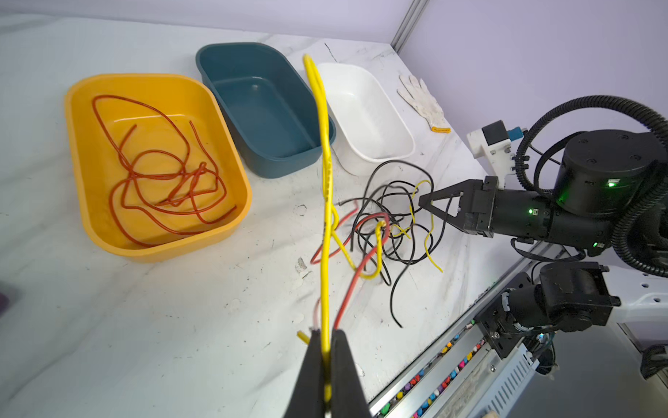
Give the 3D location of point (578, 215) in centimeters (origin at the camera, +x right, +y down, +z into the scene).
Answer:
(25.4, 0.6, 26.1)

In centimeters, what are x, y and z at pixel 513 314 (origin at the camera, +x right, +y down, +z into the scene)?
(32.1, 17.5, 44.9)

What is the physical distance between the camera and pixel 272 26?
618mm

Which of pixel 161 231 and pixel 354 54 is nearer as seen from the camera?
pixel 161 231

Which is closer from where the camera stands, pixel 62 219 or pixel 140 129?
pixel 62 219

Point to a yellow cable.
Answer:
[323,141]

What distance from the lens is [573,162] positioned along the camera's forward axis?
9.33 inches

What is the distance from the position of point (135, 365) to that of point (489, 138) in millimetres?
481

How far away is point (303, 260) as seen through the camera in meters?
0.369

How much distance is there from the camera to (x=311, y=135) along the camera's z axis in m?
0.475

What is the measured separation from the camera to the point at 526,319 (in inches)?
16.80

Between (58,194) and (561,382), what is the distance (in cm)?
81.1

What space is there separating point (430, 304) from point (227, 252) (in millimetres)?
332

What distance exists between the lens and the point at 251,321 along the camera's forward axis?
12.12 inches

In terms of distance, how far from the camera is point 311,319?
1.102 ft

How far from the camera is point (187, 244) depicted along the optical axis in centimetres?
26.5

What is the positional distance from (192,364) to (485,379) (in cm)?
42.2

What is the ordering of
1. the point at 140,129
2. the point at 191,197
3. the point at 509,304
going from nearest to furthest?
the point at 191,197 < the point at 140,129 < the point at 509,304
